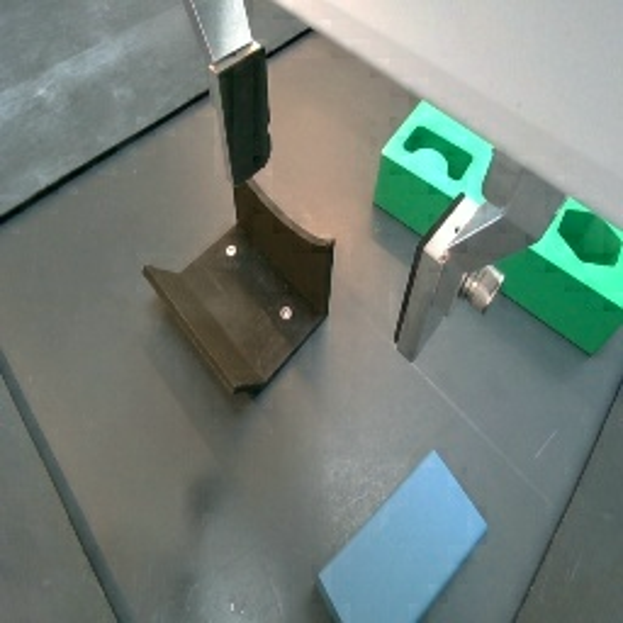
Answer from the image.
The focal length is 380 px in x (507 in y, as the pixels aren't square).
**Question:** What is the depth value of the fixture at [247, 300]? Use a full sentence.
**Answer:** The depth of the fixture at [247, 300] is 341 mm.

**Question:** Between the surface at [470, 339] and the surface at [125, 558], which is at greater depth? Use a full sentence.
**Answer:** Of the surface at [470, 339] and the surface at [125, 558], the one farther from the camera is the surface at [470, 339].

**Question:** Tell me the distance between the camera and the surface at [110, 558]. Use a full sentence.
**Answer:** The depth of the surface at [110, 558] is 254 mm.

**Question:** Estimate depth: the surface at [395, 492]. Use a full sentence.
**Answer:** The depth of the surface at [395, 492] is 247 mm.

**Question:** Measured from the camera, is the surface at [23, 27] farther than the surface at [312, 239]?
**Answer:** Yes.

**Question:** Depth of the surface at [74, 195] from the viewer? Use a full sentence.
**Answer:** The surface at [74, 195] is at a depth of 404 mm.

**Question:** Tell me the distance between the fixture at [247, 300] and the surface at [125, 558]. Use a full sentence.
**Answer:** distance from the fixture at [247, 300] to the surface at [125, 558] is roughly 173 mm

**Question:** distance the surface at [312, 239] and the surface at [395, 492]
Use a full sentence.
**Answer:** The distance from the surface at [312, 239] to the surface at [395, 492] is 150 mm.

